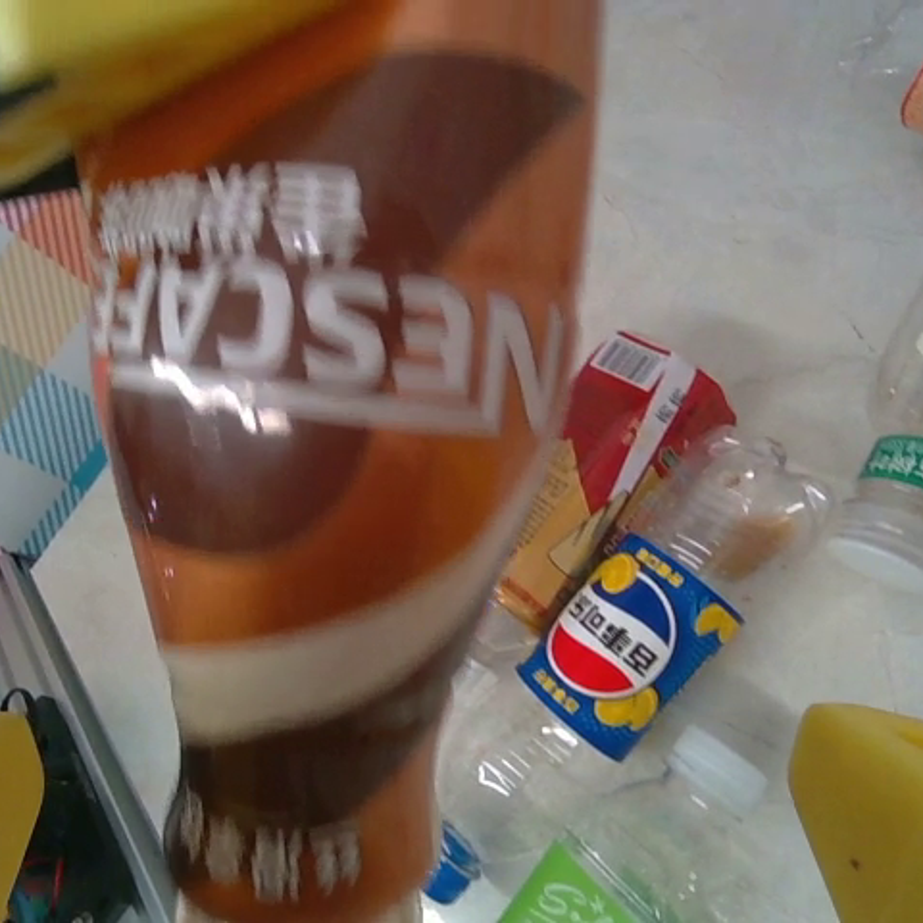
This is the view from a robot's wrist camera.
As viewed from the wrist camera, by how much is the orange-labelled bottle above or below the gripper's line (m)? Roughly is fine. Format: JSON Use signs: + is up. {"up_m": 0.06}
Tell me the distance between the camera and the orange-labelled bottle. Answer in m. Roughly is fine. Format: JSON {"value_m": 0.07}
